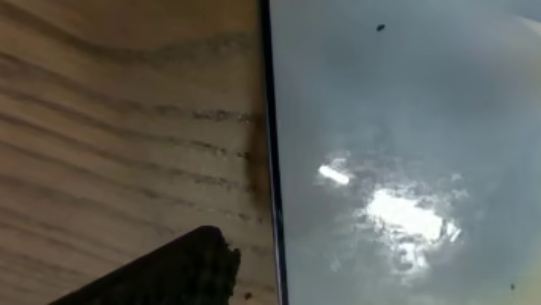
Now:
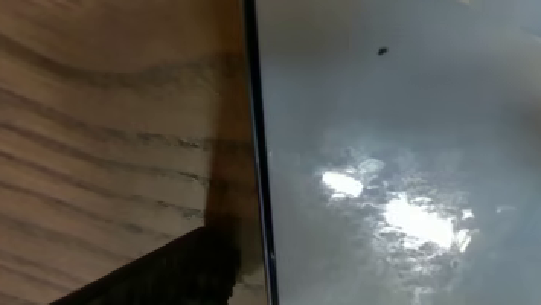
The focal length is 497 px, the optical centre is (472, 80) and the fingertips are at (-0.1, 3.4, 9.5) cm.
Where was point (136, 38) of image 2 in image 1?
[157, 18]
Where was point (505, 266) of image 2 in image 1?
[489, 224]
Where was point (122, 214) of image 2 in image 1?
[139, 180]
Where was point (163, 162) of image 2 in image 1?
[179, 132]
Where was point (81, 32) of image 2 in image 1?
[106, 13]
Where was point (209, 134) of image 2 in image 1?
[223, 107]
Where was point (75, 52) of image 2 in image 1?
[100, 31]
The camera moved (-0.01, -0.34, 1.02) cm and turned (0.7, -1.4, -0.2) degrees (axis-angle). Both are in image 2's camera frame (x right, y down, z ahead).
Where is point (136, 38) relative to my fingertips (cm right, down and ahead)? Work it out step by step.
In image 1: (157, 18)
Lens distortion: small
With the camera's turn undone = (157, 18) rotated by (-0.7, 1.4, 0.2) degrees = (174, 24)
Parallax in x = 174 - 136 = 38 px
Pixels from centre = 174 - 472 = -298 px
Depth = (focal length · move right - pixels from centre · move ahead) / parallax = (497 · (-0.01) - (-298) · 1.02) / 38 = (-4.97 - (-303.96)) / 38 = 298.99 / 38 = 7.9 cm
Right of the camera = (x - centre x) · depth / focal length = (136 - 472) · 7.9 / 497 = -5.3 cm
Down from the camera = (y - centre y) · depth / focal length = (38 - 80) · 7.9 / 497 = -0.7 cm
Offset = (right, down, depth) - fingertips = (-5.3, -0.7, 7.9) - (-0.1, 3.4, 9.5) = (-5.2, -4.1, -1.6) cm
Between the fingers? no
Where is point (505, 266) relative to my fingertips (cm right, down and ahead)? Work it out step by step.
In image 1: (489, 224)
Lens distortion: small
With the camera's turn undone = (489, 224) rotated by (-0.7, 1.4, 0.2) degrees = (501, 231)
Parallax in y = 231 - 266 = -35 px
Pixels from centre = 231 - 80 = 151 px
Depth = (focal length · move down - pixels from centre · move ahead) / parallax = (497 · (-0.34) - 151 · 1.02) / (-35) = (-168.98 - 154.02) / (-35) = -323 / (-35) = 9.2 cm
Right of the camera = (x - centre x) · depth / focal length = (505 - 472) · 9.2 / 497 = 0.6 cm
Down from the camera = (y - centre y) · depth / focal length = (266 - 80) · 9.2 / 497 = 3.4 cm
Offset = (right, down, depth) - fingertips = (0.6, 3.4, 9.2) - (-0.1, 3.4, 9.5) = (0.7, 0.0, -0.3) cm
Between the fingers? yes
